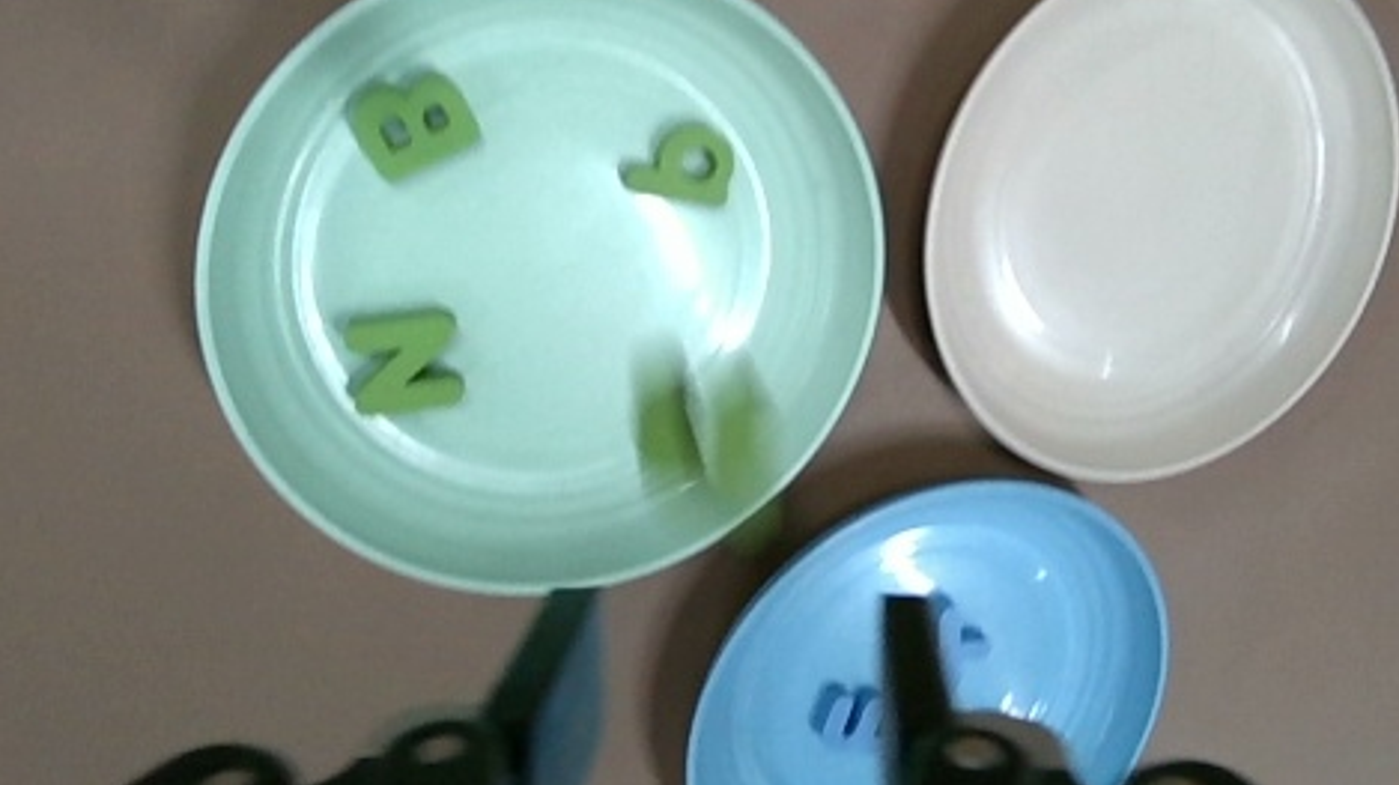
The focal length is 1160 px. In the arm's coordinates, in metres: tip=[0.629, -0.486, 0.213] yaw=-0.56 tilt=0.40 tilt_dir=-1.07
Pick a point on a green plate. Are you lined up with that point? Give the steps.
Green plate: pixel (541, 285)
Where the gripper would land: (541, 283)
Offset right in the image ~ 0.000 m
Offset up in the image ~ 0.000 m
Image right, in the arm's axes = (cos(yaw), sin(yaw)) = (cos(-0.56), sin(-0.56)) = (0.847, -0.531)
Image up, in the arm's axes = (-sin(yaw), cos(yaw)) = (0.531, 0.847)
Move = offset right * image right + offset up * image up = 0.000 * (0.847, -0.531) + 0.000 * (0.531, 0.847) = (0.000, 0.000) m
New position = tip + move = (0.629, -0.486) + (0.000, 0.000) = (0.629, -0.486) m
Length of the move = sqrt(0.000**2 + 0.000**2) = 0.000 m
Lined up (within 0.02 m)? 0.000 < 0.02, so yes
